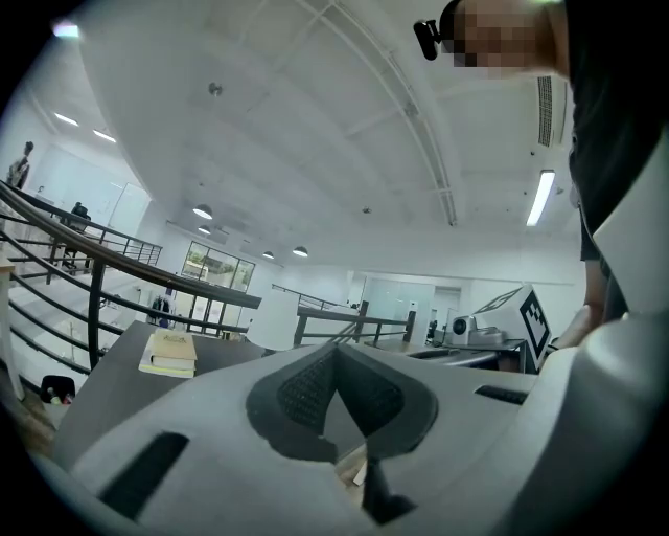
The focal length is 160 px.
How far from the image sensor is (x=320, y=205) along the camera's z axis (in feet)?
14.906

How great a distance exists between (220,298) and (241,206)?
206.45 inches

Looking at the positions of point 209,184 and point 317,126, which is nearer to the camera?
point 317,126

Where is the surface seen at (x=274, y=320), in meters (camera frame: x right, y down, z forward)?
(-0.193, 0.177, 0.474)

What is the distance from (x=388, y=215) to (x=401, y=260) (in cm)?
129.6

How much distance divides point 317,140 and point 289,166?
1080 millimetres

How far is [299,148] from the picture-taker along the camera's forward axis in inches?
107.21

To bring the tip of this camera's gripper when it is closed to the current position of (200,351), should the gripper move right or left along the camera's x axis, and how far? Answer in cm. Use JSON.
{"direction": "left", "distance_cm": 63.2}

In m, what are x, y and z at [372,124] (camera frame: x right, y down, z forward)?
(0.577, -2.166, 1.909)

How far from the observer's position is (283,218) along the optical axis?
211.18 inches

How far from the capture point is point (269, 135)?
2476 mm

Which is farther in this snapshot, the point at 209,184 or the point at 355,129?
the point at 209,184

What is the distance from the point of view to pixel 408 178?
9.092 feet

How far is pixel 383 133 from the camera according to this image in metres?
2.036

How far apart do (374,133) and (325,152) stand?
1041mm

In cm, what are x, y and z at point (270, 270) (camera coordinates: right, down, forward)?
(-303.3, 23.0, 712.0)

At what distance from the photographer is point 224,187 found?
400.9cm

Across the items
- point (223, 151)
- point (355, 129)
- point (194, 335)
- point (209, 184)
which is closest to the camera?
point (194, 335)

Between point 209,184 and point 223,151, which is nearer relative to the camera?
point 223,151

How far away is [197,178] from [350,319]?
580.0 cm

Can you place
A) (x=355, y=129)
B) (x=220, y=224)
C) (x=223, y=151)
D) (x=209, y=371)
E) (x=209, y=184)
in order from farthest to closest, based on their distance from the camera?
(x=220, y=224) → (x=209, y=184) → (x=223, y=151) → (x=355, y=129) → (x=209, y=371)

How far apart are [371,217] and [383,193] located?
112.8cm

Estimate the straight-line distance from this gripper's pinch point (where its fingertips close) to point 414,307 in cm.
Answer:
396.8

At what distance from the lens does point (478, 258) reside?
291.3 centimetres

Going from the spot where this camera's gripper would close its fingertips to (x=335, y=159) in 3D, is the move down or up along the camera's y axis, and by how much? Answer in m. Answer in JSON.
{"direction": "up", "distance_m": 2.193}

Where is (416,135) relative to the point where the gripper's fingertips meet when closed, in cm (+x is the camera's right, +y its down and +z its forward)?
(110.8, -183.4, 155.1)

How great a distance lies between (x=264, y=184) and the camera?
154.86 inches
